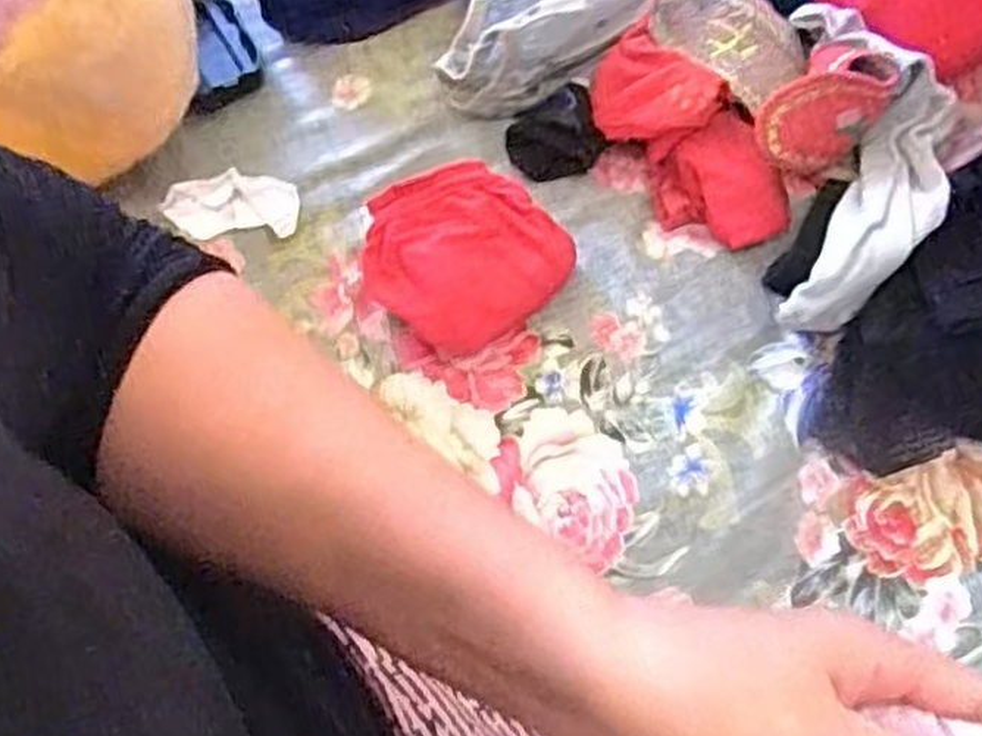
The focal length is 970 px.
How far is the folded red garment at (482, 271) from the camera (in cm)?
51.5
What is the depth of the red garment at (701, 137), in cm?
52.9
